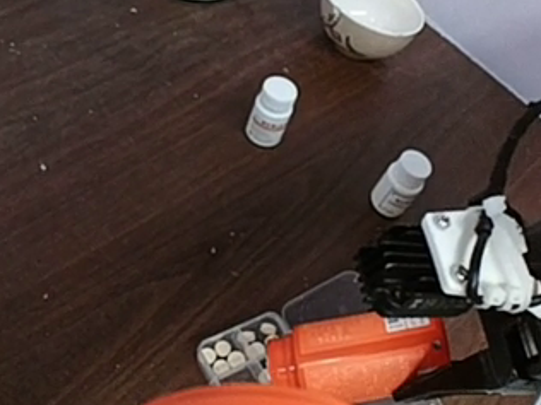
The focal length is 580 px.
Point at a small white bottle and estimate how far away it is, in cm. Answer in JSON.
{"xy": [403, 180], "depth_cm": 46.3}
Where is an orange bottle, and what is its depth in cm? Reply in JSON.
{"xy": [353, 359], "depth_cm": 30.0}
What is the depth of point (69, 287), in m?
0.388
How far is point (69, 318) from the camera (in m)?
0.375
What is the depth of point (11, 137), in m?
0.456
